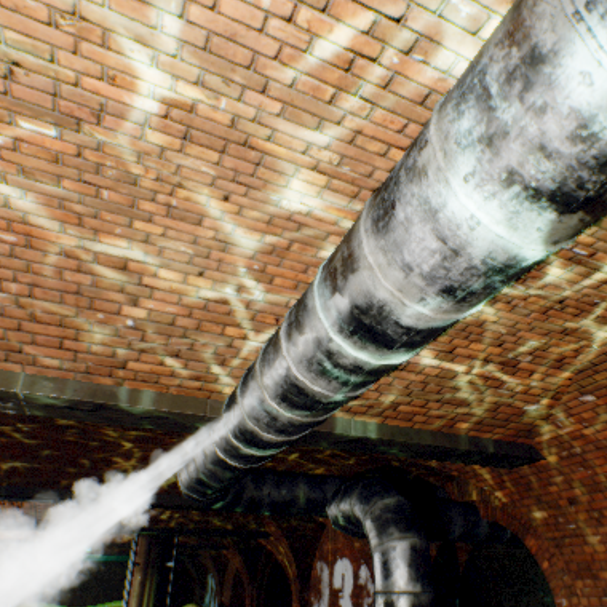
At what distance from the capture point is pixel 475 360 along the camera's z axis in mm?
3844

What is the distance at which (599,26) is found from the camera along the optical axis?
1116 millimetres

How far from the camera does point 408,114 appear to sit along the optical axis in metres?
2.09

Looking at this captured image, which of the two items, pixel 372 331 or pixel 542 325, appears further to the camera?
pixel 542 325

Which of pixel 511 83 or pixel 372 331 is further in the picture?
pixel 372 331

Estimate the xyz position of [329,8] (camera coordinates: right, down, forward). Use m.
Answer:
(0.10, -0.91, 1.76)

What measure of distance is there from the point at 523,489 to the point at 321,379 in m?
4.17

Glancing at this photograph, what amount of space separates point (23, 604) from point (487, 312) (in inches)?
1134

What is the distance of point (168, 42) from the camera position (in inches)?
77.2

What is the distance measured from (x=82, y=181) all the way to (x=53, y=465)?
601 cm

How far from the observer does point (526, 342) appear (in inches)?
144

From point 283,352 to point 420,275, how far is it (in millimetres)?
1169

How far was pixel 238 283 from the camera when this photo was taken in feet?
10.4

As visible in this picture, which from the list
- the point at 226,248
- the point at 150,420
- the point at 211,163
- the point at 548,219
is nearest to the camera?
the point at 548,219

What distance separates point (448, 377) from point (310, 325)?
198 cm

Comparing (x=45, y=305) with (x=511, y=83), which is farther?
(x=45, y=305)

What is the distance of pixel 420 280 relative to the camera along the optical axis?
72.1 inches

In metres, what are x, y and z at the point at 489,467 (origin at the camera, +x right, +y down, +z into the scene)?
(2.25, 1.98, 5.71)

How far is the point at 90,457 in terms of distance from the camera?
7.17 metres

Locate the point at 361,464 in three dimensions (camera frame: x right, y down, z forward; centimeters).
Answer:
(90, 247, 750)

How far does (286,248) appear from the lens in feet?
9.53

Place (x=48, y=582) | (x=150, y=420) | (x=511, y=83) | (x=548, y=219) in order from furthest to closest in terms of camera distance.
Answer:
(x=48, y=582), (x=150, y=420), (x=548, y=219), (x=511, y=83)

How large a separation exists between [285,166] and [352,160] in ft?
0.99
